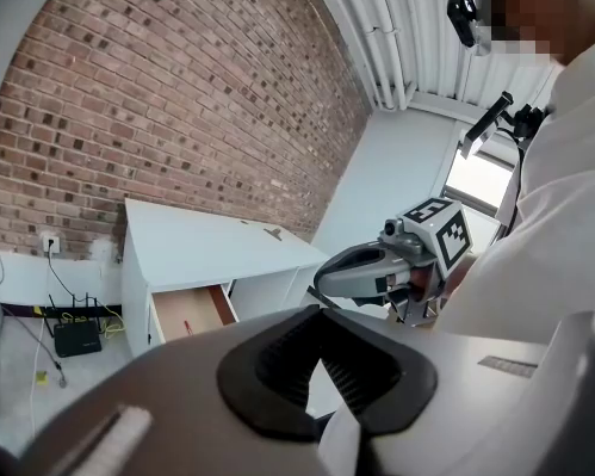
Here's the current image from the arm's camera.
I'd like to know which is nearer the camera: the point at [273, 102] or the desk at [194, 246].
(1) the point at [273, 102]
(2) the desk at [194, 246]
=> 2
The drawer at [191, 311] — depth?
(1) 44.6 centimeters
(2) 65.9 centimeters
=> 2
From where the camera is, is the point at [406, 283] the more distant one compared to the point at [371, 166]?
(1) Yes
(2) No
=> 2
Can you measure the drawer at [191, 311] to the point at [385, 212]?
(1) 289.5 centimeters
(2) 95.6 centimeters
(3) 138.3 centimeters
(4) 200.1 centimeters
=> 4
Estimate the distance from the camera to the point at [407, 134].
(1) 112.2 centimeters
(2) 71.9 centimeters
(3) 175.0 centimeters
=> 3
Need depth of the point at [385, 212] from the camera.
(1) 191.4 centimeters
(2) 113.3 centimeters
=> 1
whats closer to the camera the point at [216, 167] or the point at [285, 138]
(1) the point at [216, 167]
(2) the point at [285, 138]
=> 1
